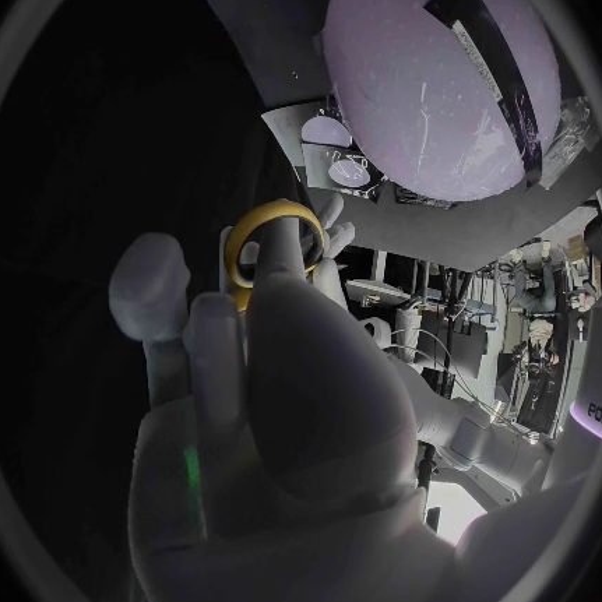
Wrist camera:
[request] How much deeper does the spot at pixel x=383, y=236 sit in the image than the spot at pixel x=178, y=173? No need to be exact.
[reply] 16 centimeters.
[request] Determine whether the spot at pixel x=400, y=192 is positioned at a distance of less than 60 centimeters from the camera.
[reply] Yes.
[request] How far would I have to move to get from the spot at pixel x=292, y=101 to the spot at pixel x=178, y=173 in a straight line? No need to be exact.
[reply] 38 centimeters.
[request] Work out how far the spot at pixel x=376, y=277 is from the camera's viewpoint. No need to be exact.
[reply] 158 centimeters.
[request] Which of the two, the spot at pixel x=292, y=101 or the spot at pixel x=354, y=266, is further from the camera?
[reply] The spot at pixel x=354, y=266.
